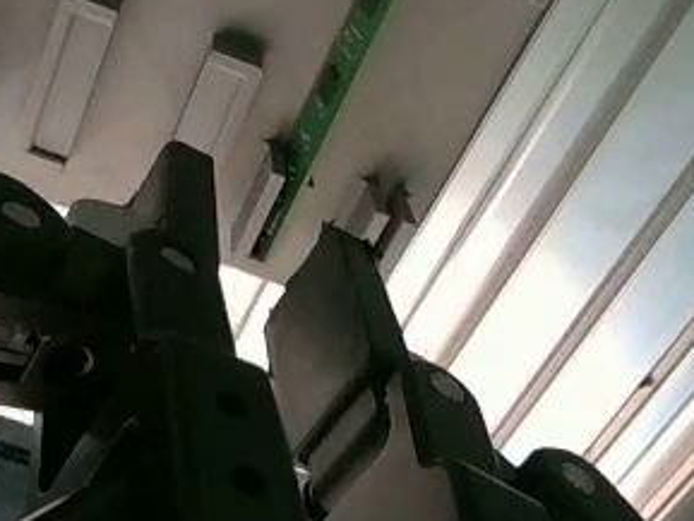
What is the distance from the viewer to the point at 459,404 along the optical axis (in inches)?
5.03

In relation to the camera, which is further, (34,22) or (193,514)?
(34,22)

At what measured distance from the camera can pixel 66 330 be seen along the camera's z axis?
111 millimetres

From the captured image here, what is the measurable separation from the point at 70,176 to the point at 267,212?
0.070m

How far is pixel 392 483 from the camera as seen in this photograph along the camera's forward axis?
11.4 centimetres

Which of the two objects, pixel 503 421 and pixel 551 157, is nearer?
pixel 551 157

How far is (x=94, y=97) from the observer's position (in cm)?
29.9

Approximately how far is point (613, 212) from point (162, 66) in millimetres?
164

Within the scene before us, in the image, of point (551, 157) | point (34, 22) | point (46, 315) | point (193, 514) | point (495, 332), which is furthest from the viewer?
point (495, 332)

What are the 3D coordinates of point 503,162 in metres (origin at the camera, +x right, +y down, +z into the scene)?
(0.052, -0.033, 0.336)

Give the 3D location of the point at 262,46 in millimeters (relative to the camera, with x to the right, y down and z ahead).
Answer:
(-27, -67, 300)

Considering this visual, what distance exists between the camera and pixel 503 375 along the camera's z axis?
380mm

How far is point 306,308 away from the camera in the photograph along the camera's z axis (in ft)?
0.503

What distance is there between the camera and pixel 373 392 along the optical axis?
127mm

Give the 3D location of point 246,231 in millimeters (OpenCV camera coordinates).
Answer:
(-33, -9, 305)

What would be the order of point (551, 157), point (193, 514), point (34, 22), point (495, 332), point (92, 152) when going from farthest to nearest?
point (495, 332), point (551, 157), point (92, 152), point (34, 22), point (193, 514)

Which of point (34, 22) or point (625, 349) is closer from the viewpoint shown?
point (34, 22)

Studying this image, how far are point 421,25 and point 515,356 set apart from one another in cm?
13.8

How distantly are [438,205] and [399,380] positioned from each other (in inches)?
8.68

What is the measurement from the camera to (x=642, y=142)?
0.336m

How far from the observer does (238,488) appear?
0.082 metres

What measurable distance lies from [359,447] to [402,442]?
0.010 metres

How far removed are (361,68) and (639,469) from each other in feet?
0.697
